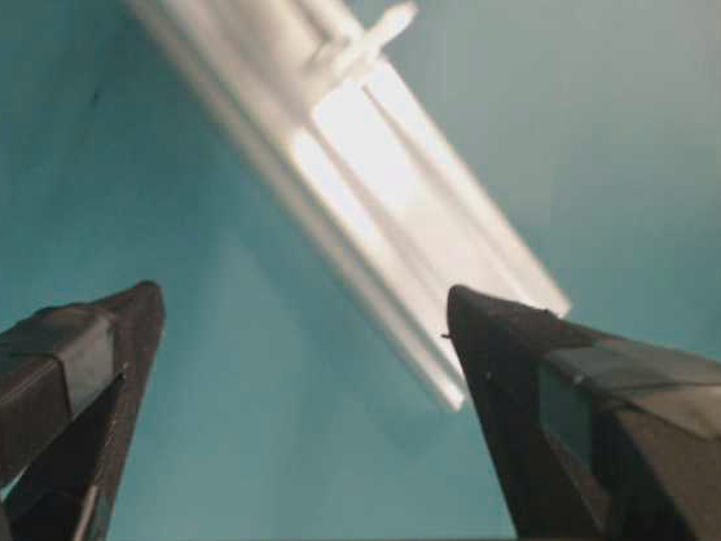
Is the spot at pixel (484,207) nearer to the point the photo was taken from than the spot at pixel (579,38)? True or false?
true

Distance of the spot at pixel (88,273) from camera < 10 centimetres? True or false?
false

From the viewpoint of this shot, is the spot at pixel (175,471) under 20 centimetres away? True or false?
false

